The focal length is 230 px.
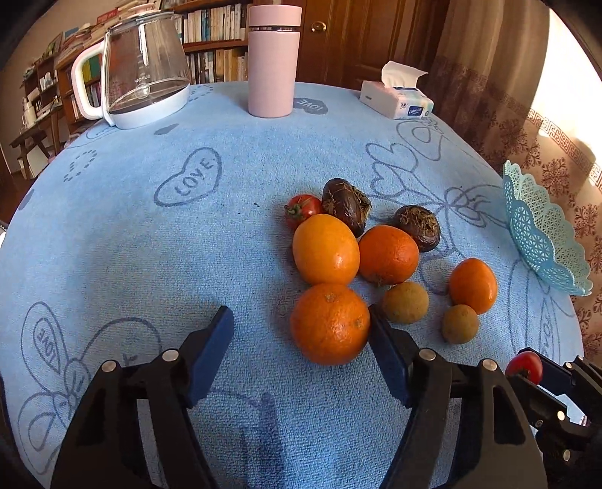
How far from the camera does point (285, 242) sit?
152 millimetres

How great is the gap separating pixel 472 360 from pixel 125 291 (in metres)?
0.231

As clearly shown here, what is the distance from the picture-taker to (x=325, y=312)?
0.303ft

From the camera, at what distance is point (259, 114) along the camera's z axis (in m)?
0.267

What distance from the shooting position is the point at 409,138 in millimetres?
281

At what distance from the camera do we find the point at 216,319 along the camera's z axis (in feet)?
0.324

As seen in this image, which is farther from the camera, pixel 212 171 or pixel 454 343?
pixel 212 171

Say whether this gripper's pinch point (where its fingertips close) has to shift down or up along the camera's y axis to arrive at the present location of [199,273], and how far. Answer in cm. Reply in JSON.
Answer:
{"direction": "up", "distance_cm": 1.9}

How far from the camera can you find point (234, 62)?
0.788 metres

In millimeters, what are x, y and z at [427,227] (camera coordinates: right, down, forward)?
(93, -15, 149)

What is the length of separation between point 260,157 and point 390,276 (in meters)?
0.159

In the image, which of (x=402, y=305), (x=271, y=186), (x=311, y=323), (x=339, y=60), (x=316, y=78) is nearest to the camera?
(x=311, y=323)

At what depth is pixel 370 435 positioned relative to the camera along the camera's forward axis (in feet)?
0.274

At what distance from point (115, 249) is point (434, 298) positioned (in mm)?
230

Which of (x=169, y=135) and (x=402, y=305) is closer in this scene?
(x=402, y=305)

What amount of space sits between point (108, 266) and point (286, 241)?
13.0 centimetres

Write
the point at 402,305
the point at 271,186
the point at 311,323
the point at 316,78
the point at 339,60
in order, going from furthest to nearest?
the point at 316,78, the point at 339,60, the point at 271,186, the point at 402,305, the point at 311,323

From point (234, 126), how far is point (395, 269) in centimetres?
23.9

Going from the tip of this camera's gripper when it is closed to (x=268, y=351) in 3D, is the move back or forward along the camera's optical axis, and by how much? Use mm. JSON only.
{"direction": "back", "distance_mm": 21}

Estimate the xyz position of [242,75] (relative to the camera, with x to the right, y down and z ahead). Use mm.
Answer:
(-263, -815, 845)

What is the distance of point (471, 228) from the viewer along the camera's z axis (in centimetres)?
18.5

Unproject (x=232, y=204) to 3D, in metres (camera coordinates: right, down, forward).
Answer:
(-0.050, -0.033, 0.168)

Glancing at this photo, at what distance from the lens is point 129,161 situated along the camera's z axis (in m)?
0.188

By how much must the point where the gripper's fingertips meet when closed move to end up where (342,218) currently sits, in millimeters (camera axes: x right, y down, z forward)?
(27, -53, 7)

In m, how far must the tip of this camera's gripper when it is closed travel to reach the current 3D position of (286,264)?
0.028

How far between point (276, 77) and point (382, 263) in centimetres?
25.3

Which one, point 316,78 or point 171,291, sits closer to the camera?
point 171,291
